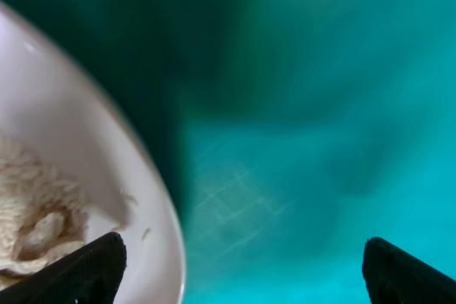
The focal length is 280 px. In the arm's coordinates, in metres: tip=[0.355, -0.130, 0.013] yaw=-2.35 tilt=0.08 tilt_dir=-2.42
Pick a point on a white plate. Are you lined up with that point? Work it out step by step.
White plate: pixel (34, 97)
Where the gripper would land: (239, 214)
Gap right in the picture ≈ -0.059 m
Gap up in the picture ≈ 0.050 m
Picture right, in the arm's axes = (cos(yaw), sin(yaw)) = (cos(-2.35), sin(-2.35)) = (-0.703, -0.711)
Picture up, in the arm's axes = (-sin(yaw), cos(yaw)) = (0.711, -0.703)
Move = gap right × picture right + gap up × picture up = -0.059 × (-0.703, -0.711) + 0.050 × (0.711, -0.703) = (0.077, 0.007) m
Goal = tip + move = (0.355, -0.130) + (0.077, 0.007) = (0.432, -0.123) m
Distance to move = √(0.077² + 0.007²) = 0.077 m
Lined up (within 0.02 m)? 0.077 ≥ 0.02, so no
